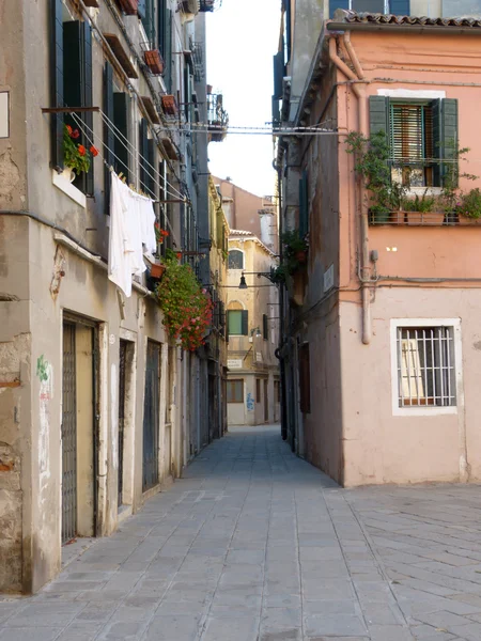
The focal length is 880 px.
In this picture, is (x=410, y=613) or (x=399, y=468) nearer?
(x=410, y=613)

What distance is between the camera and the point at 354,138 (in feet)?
42.4

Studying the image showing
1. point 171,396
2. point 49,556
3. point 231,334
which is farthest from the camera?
point 231,334

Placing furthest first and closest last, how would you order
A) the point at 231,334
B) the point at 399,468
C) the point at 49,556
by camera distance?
the point at 231,334 > the point at 399,468 > the point at 49,556

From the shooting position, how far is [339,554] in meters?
7.98

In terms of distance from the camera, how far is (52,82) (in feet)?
24.7

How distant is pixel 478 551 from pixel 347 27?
26.8ft

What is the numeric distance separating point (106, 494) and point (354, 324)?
17.0 ft

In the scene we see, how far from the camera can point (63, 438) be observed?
8.67 m

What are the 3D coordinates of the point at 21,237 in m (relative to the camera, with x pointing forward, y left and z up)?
(6.79, 1.69, 0.64)

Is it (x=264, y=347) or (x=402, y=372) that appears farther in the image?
(x=264, y=347)

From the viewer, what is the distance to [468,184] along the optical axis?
13.3 m

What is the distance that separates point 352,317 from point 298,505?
10.2ft

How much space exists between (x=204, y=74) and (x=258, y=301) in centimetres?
2036

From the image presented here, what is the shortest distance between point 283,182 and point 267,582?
60.0 feet

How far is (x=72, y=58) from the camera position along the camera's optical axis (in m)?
8.09

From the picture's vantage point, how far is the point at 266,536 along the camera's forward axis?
9109mm

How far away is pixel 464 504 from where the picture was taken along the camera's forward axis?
424 inches

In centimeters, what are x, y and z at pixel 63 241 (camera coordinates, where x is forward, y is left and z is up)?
(760, 153, 68)

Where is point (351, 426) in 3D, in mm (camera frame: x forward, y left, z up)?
(12836, -1616, -1554)

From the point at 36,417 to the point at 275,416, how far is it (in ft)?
141

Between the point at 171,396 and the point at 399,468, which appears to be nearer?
the point at 399,468

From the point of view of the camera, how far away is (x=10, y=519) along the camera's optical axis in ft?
21.7
